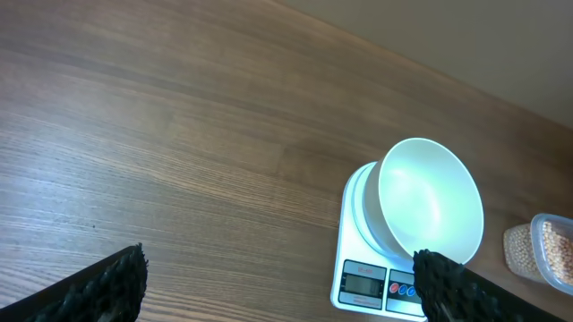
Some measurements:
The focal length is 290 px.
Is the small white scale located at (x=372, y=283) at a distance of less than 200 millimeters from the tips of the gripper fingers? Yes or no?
no
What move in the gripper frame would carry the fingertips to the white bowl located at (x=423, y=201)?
right 203 millimeters, down 171 millimeters, forward 291 millimeters
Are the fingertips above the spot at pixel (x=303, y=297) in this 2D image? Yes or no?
yes
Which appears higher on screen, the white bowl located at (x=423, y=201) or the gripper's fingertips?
the white bowl located at (x=423, y=201)
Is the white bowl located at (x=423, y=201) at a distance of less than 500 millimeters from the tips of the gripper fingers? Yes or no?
yes
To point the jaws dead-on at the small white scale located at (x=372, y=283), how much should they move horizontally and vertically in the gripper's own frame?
right 116 millimeters, down 247 millimeters
